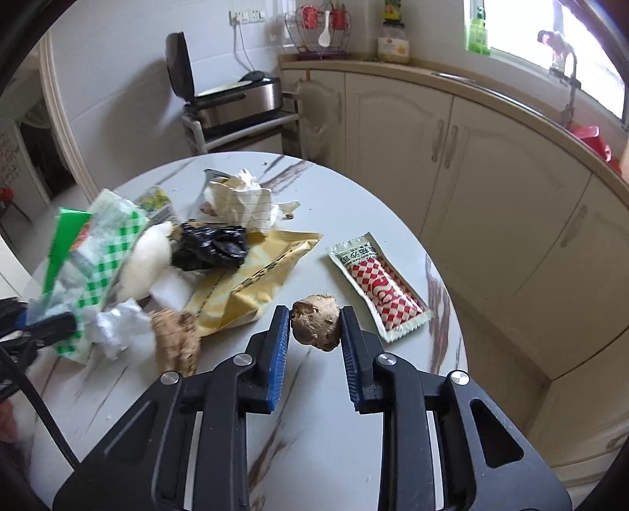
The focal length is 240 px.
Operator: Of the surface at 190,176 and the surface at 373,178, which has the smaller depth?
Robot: It looks like the surface at 190,176 is nearer.
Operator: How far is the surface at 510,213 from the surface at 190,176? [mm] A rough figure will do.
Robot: Around 755 millimetres, point to point.
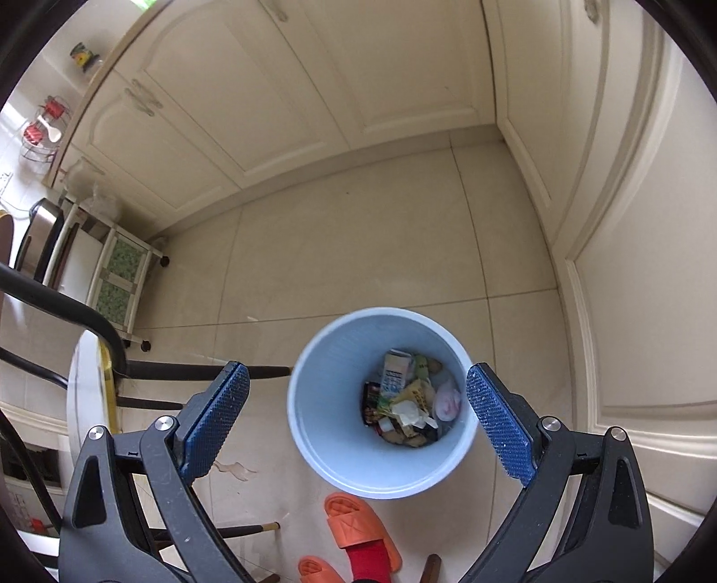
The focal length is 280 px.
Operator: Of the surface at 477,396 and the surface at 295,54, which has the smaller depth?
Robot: It looks like the surface at 477,396 is nearer.
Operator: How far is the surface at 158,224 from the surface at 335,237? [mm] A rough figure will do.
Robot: Around 914 millimetres, point to point.
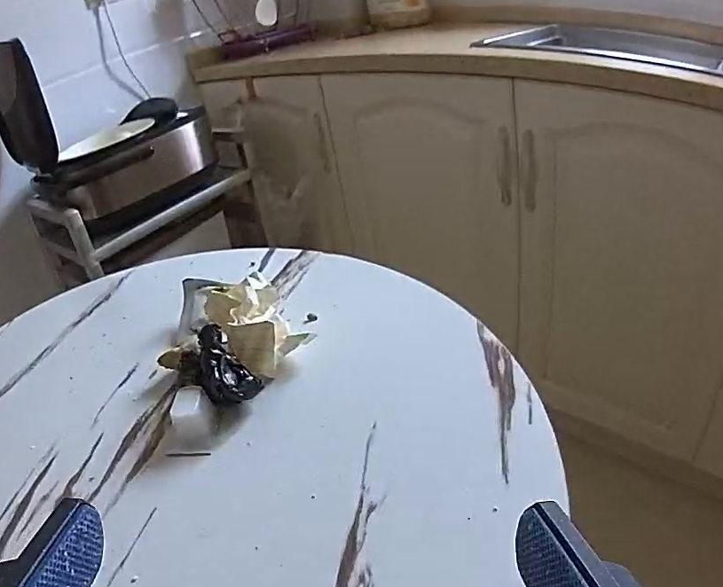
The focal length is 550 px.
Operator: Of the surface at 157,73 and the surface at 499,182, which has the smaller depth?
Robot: It looks like the surface at 499,182 is nearer.
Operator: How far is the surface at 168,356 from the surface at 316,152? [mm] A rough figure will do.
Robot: Around 884 millimetres, point to point.
